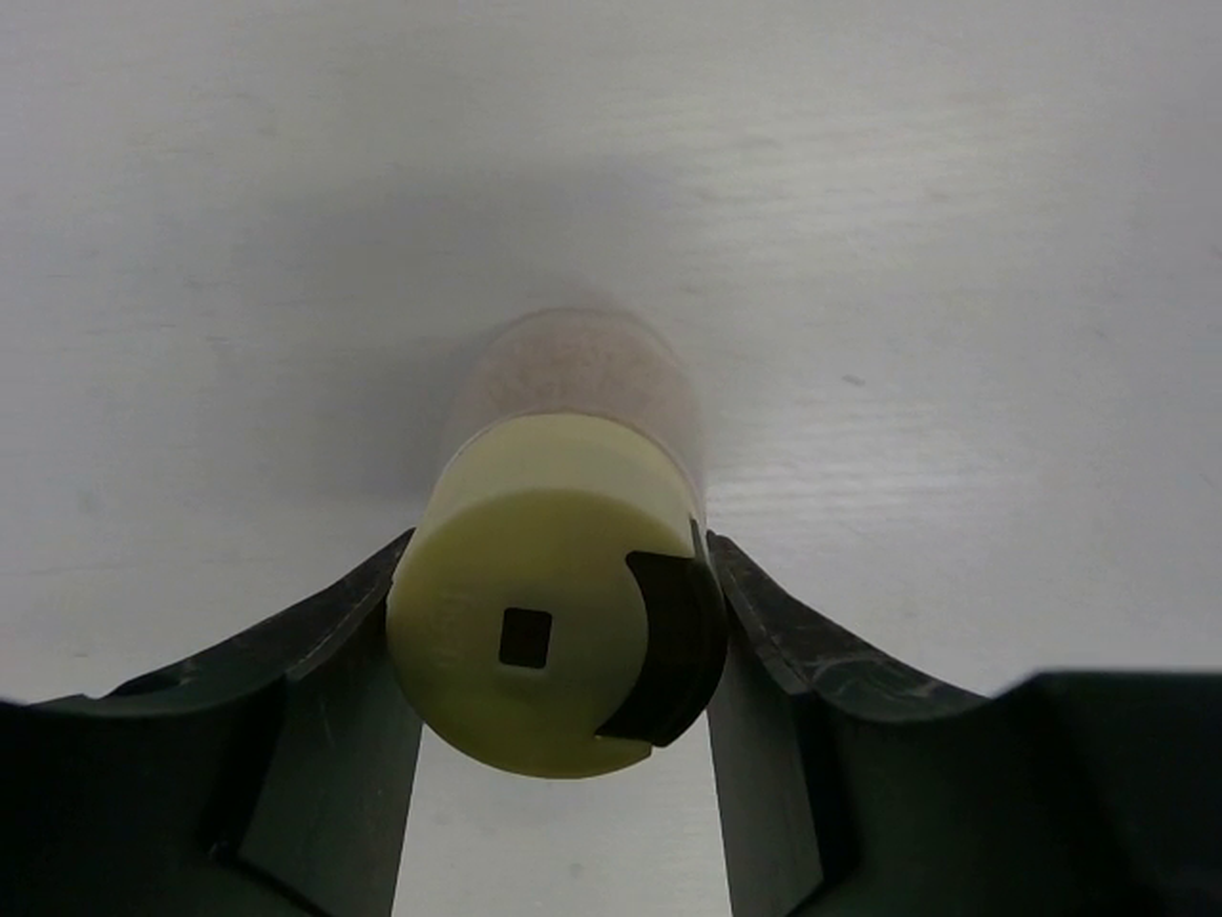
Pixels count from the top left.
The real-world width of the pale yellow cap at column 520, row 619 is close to four centimetres.
